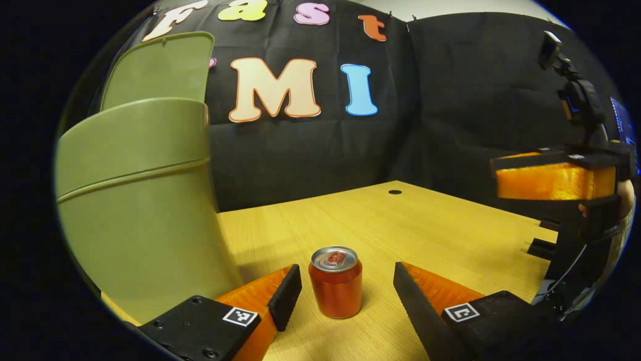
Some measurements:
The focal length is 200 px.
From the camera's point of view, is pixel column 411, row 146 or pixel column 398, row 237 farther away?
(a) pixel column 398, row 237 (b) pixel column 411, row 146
b
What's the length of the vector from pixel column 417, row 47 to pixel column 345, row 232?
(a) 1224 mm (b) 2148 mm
a
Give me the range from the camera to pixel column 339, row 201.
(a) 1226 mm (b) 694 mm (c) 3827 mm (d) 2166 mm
b
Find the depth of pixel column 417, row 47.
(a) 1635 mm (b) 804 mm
b
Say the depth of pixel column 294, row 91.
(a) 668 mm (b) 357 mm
a
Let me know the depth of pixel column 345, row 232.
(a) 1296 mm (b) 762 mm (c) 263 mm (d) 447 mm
d
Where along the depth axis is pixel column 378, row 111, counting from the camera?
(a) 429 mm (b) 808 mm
b
